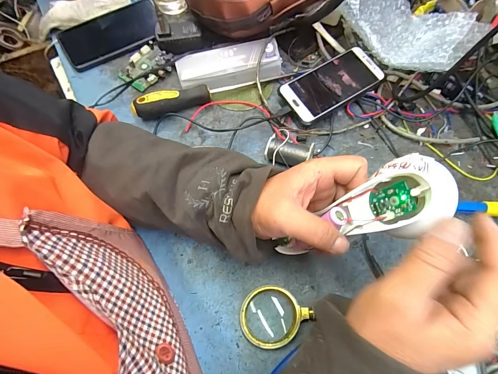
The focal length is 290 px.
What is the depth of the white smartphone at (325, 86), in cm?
44.0
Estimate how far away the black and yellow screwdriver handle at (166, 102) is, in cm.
41.9
